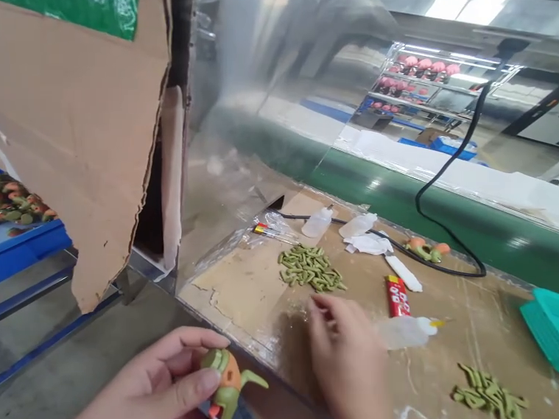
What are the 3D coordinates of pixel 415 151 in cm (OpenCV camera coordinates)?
(58.0, -33.4, 102.9)

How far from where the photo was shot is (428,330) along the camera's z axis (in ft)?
1.012

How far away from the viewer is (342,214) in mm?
557

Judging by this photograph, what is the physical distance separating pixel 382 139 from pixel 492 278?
0.796 meters

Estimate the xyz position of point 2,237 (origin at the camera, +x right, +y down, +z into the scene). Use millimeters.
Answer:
(-624, 88, 463)

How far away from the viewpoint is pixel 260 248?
41.1 centimetres

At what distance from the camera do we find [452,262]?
0.550 metres

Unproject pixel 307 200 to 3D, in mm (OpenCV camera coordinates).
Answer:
(65, -31, 568)

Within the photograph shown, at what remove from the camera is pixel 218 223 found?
11.20 inches

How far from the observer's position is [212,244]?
0.928 feet

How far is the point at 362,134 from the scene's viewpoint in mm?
1044

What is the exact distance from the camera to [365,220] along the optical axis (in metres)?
0.465

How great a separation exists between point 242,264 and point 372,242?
0.865ft

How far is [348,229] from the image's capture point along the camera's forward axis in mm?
488
